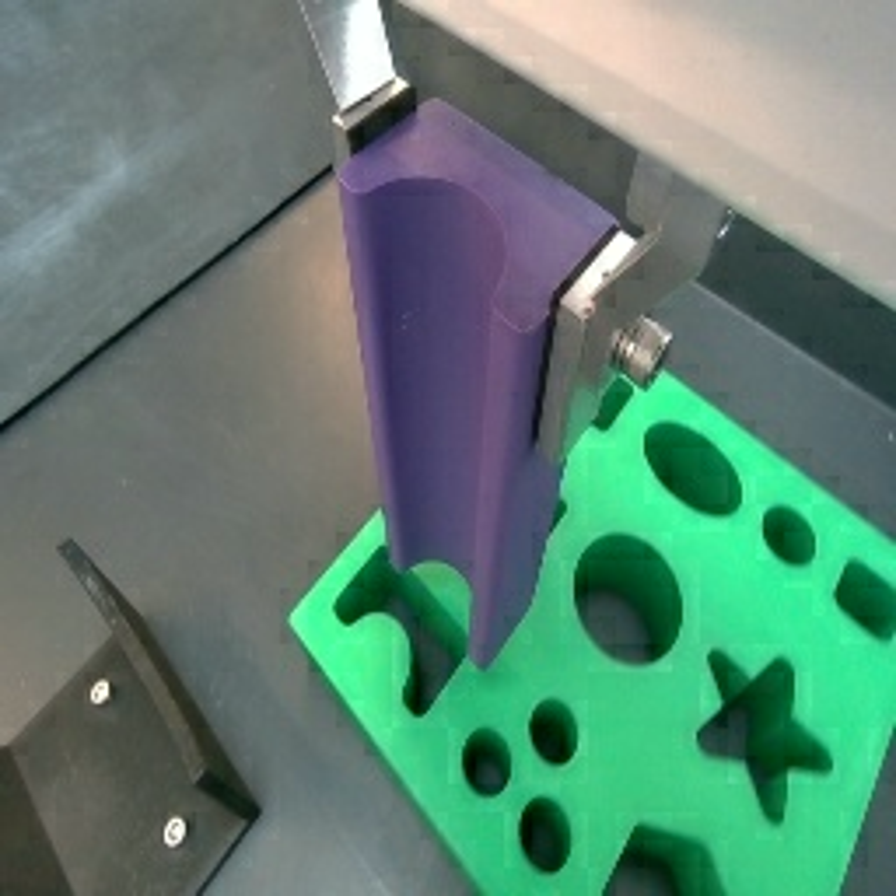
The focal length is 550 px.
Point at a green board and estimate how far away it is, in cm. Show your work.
Pixel: (698, 684)
Edges: (434, 824), (864, 522)
Span in pixels = √((864 − 434)² + (824 − 522)²) = 525 px
True span ≈ 24.7 cm
Distance = focal length × true span / span in pixels = 550 × 24.7 / 525 = 25.9 cm
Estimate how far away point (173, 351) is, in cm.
42.0
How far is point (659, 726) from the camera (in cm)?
24.2
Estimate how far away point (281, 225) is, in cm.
48.4
